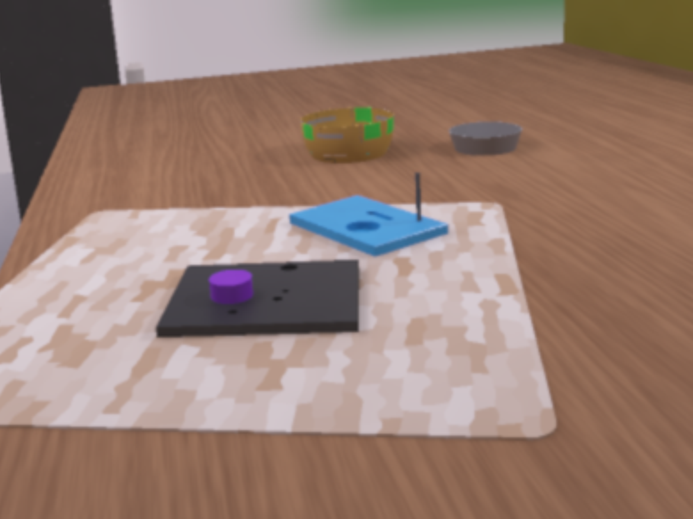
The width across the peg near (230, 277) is 3 centimetres.
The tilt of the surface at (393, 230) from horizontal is 0 deg.
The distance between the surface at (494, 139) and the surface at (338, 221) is 32 centimetres.
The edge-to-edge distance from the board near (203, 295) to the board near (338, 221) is 3 centimetres.
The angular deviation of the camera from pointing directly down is 69 deg.
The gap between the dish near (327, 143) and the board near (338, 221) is 17 centimetres.
